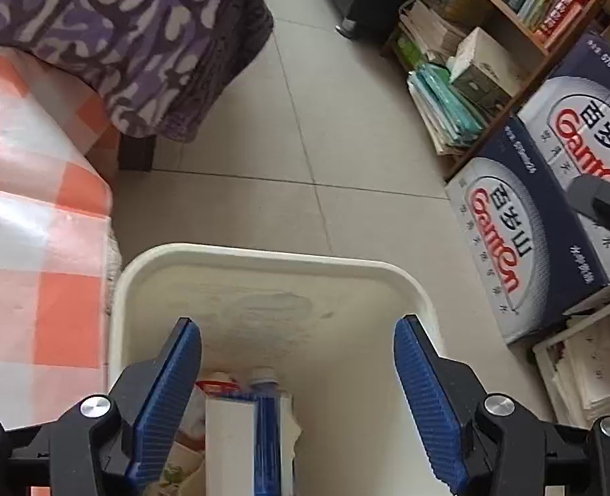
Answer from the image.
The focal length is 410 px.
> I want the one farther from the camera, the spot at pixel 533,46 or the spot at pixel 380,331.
the spot at pixel 533,46
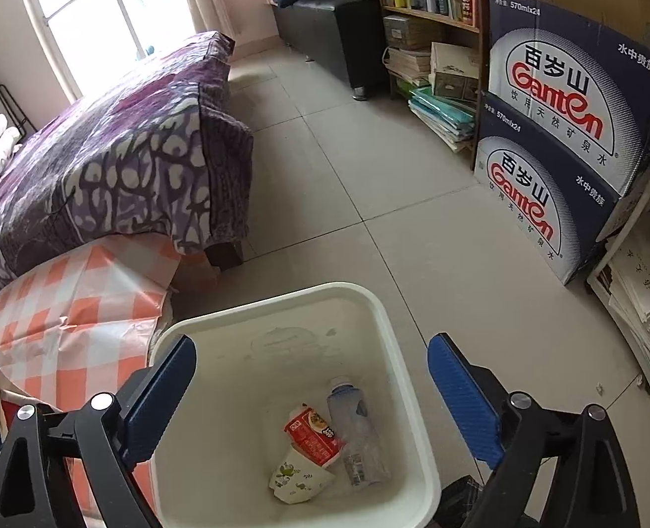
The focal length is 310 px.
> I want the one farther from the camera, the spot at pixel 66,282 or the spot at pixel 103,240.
the spot at pixel 103,240
